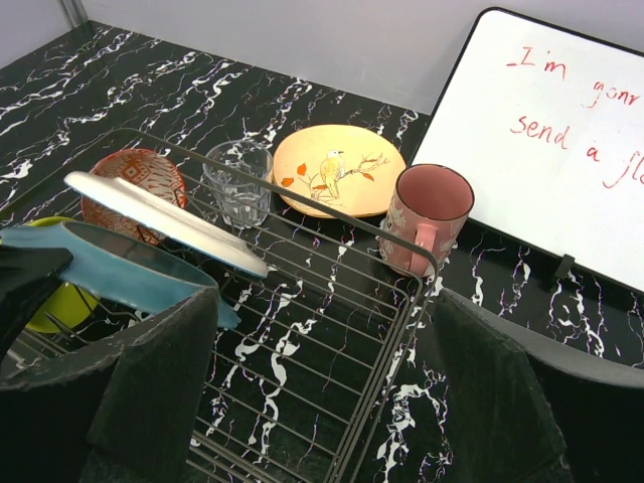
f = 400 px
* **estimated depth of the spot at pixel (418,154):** 21.5 inches.
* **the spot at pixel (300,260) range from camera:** 19.9 inches.
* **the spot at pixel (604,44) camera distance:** 20.7 inches.
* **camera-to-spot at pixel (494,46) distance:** 21.6 inches.
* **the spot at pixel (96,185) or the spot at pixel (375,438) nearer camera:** The spot at pixel (96,185).
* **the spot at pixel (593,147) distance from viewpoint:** 20.2 inches.
